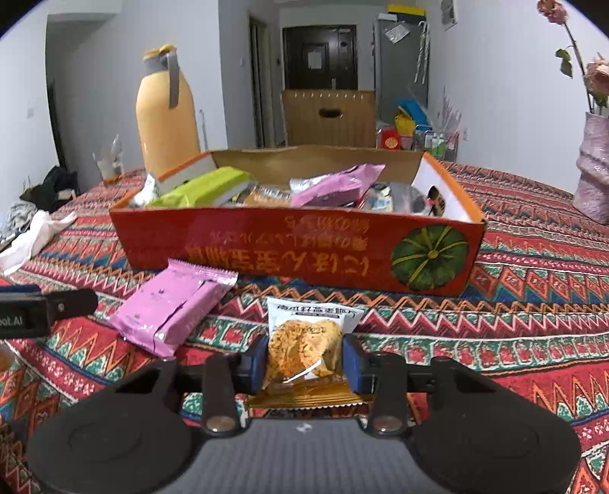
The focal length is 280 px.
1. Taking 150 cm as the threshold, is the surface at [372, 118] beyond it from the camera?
No
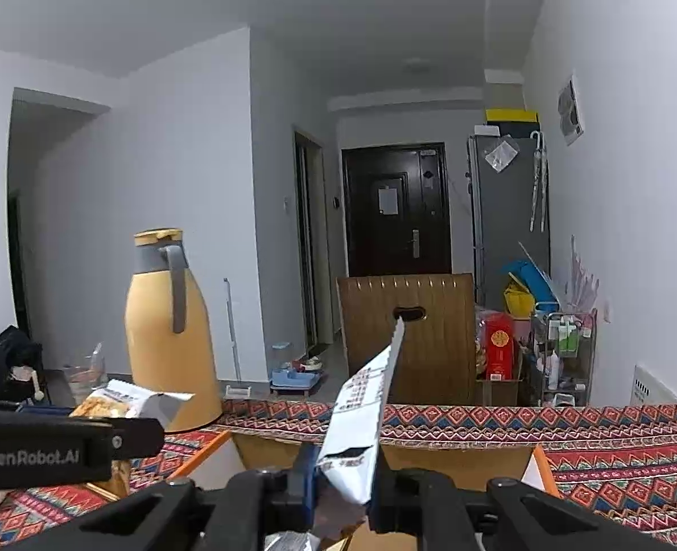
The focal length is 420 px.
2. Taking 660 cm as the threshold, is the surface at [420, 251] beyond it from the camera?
No
